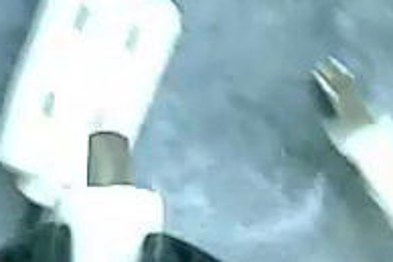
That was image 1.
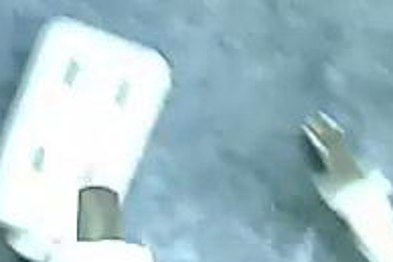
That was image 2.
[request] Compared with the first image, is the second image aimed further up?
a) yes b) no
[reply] a
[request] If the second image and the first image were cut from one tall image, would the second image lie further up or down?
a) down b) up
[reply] b
